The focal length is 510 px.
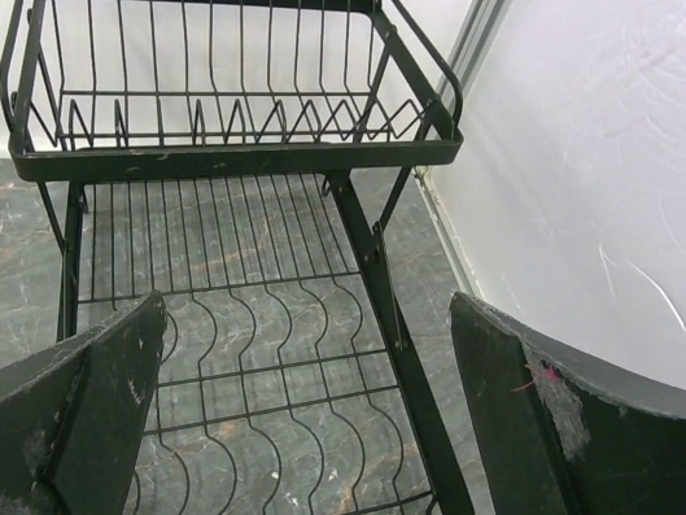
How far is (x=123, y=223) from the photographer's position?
0.526 m

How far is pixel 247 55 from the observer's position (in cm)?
55.5

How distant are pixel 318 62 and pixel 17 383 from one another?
0.560 metres

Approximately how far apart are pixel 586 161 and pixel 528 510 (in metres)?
0.427

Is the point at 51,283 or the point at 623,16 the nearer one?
the point at 623,16

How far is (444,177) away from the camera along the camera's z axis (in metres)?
0.696

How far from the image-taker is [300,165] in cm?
28.5

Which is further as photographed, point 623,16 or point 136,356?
point 623,16

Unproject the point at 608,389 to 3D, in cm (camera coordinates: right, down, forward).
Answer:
(4.2, 2.1, 8.2)

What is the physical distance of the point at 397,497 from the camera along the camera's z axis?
0.411 meters

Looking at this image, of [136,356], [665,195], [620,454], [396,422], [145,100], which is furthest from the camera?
[145,100]

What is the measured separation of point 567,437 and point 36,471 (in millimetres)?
86

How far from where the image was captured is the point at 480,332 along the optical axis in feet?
0.419

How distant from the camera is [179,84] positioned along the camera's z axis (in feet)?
1.854

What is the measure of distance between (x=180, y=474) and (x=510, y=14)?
1.812ft

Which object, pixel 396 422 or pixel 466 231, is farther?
pixel 466 231

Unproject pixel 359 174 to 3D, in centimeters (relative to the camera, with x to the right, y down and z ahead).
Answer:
(2.1, -10.8, 65.7)

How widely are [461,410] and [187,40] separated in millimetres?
466

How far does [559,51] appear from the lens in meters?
0.484

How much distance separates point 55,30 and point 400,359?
46.3 centimetres

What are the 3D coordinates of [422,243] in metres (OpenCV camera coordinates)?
(0.094, -0.018, 0.611)

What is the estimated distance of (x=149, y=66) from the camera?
0.540 metres

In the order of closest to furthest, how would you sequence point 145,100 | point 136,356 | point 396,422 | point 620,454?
point 620,454 < point 136,356 < point 396,422 < point 145,100
